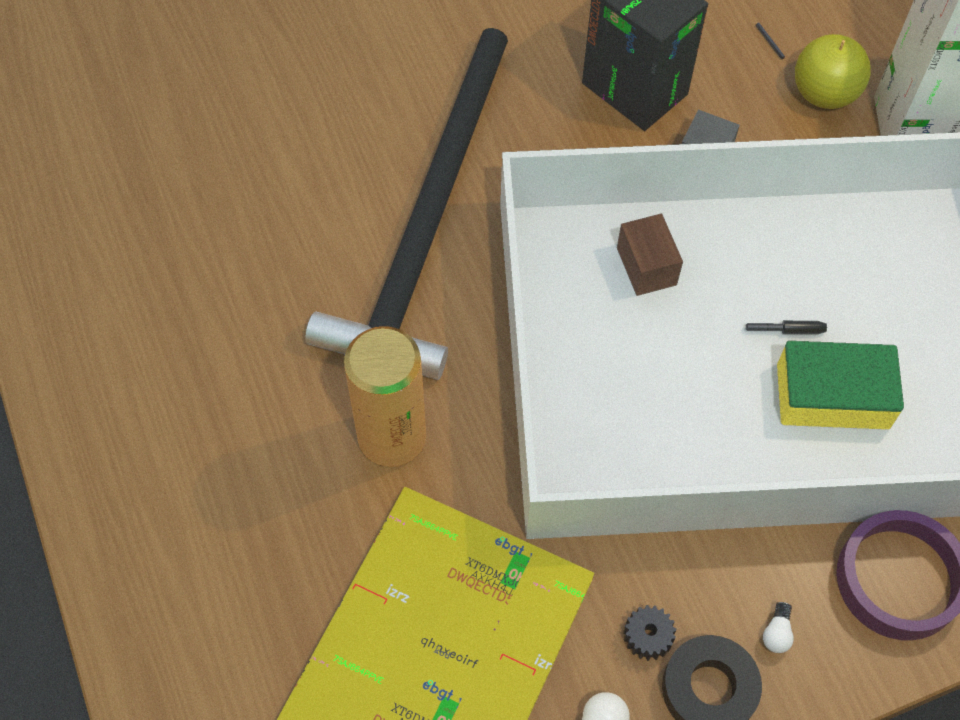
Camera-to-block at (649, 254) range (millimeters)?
around 1086 mm
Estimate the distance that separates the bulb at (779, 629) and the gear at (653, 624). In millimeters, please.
around 89 mm
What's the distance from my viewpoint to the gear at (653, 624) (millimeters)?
around 971 mm
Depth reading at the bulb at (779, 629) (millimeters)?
around 965 mm
